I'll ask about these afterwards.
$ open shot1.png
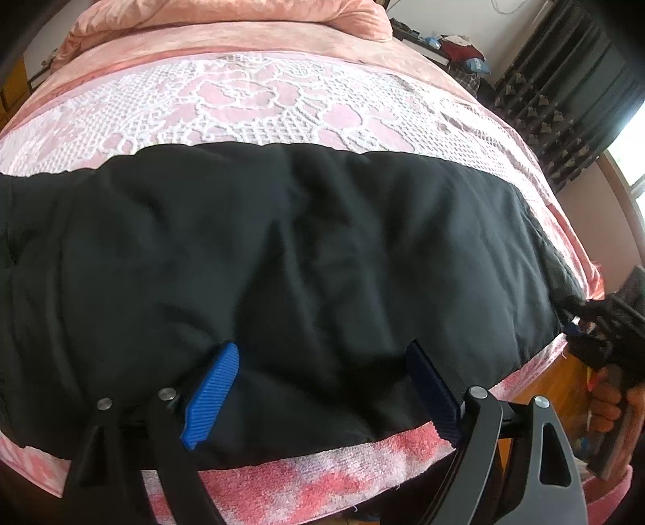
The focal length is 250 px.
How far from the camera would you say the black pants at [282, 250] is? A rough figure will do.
13 centimetres
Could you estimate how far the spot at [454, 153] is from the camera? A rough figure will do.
27 centimetres
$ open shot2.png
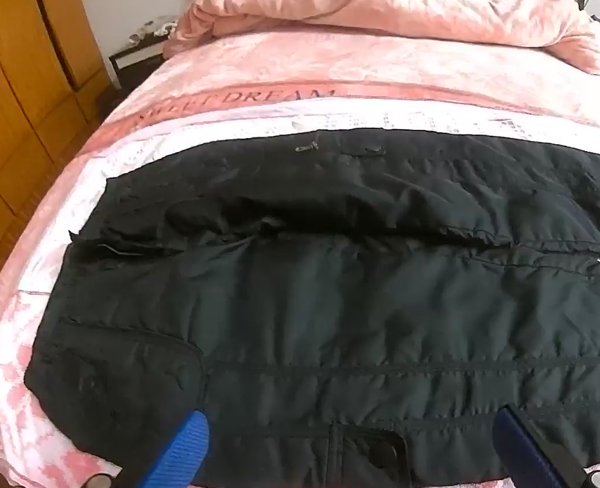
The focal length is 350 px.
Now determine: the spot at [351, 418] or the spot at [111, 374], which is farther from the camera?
the spot at [111, 374]
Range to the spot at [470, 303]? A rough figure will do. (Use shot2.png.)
26 centimetres
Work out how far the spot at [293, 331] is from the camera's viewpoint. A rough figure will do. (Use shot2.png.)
27 centimetres
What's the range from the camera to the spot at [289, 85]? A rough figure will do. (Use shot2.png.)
62 centimetres
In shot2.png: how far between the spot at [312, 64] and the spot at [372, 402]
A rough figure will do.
69 centimetres
